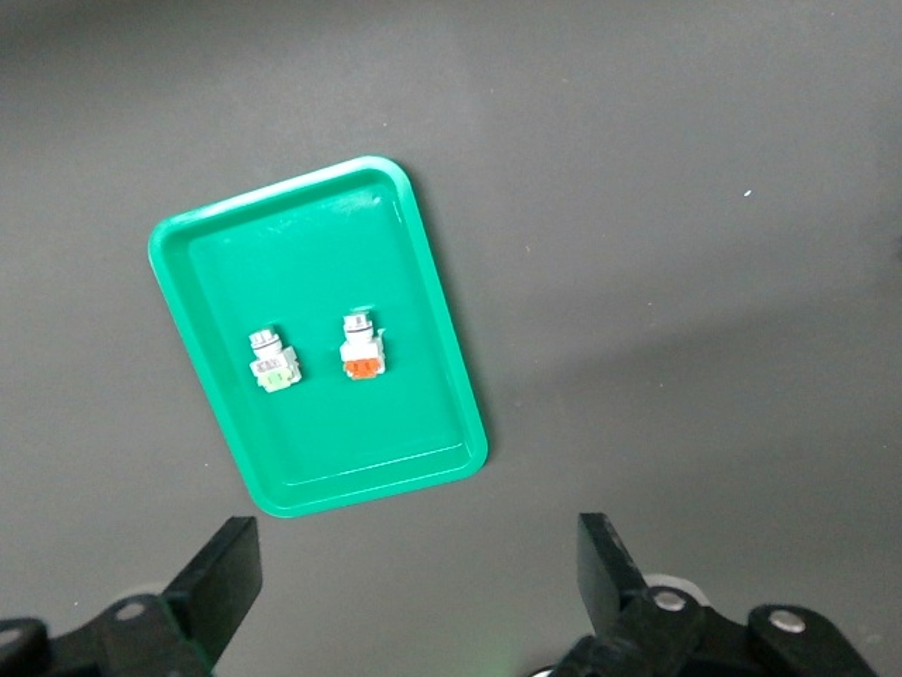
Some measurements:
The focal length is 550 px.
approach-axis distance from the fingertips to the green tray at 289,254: 38.9 cm
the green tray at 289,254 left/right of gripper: left
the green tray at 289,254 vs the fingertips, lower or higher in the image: higher
